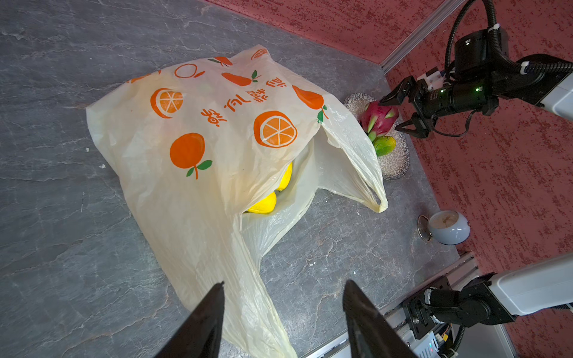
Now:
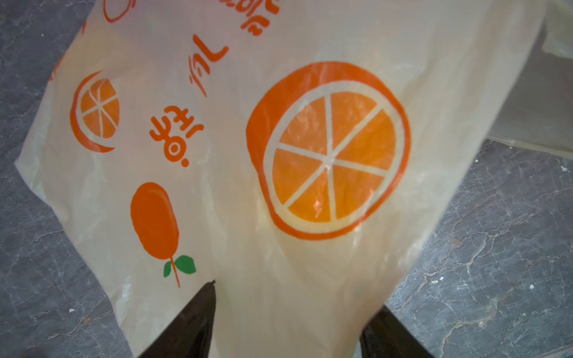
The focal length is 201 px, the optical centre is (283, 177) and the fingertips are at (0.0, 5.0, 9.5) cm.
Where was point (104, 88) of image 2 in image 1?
[176, 94]
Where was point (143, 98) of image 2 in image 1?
[199, 103]
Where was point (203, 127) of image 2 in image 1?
[226, 120]
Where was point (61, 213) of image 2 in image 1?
[114, 138]
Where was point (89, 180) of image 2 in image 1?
[152, 127]
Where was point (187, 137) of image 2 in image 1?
[218, 120]
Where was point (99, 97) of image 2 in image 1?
[172, 96]
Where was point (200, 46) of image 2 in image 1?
[239, 97]
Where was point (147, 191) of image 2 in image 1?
[193, 137]
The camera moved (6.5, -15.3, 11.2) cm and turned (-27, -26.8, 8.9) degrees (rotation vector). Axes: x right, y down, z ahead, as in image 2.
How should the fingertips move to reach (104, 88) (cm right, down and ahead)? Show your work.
In image 1: (176, 94)
Lens distortion: small
Corrected for the turn = (176, 94) rotated by (27, 26.8, -8.9) degrees = (242, -11)
Disparity in x = 242 - 104 = 138 px
Pixels from centre = 242 - 283 = -41 px
Depth = (focal length * move right - pixels from centre * move ahead) / disparity = (201 * 6.5 - (-41) * 11.2) / 138 = (1306.5 - (-459.2)) / 138 = 1765.7 / 138 = 12.8 cm
Right of the camera ~ -11.5 cm
Down from the camera ~ -5.3 cm
From the fingertips = (right, down, depth) - fingertips = (-11.5, -5.3, 12.8) - (0.0, 5.0, 9.5) = (-11.5, -10.3, 3.3) cm
Between the fingers? no
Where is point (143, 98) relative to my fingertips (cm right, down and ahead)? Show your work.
In image 1: (199, 103)
Lens distortion: small
Corrected for the turn = (199, 103) rotated by (27, 26.8, -8.9) degrees = (268, -10)
Disparity in x = 268 - 143 = 125 px
Pixels from centre = 268 - 283 = -15 px
Depth = (focal length * move right - pixels from centre * move ahead) / disparity = (201 * 6.5 - (-15) * 11.2) / 125 = (1306.5 - (-168)) / 125 = 1474.5 / 125 = 11.8 cm
Right of the camera ~ -8.3 cm
Down from the camera ~ -4.4 cm
From the fingertips = (right, down, depth) - fingertips = (-8.3, -4.4, 11.8) - (0.0, 5.0, 9.5) = (-8.3, -9.4, 2.3) cm
Between the fingers? no
